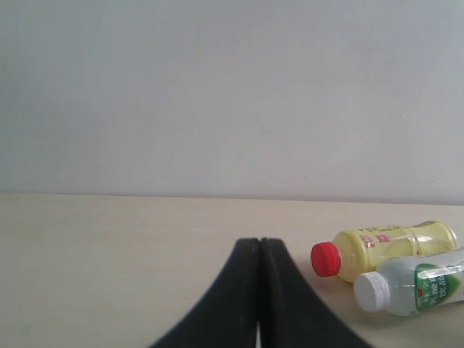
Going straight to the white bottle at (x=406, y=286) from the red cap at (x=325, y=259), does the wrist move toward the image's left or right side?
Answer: Right.
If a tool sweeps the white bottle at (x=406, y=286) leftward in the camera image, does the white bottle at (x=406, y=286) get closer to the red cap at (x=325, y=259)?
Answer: Yes.
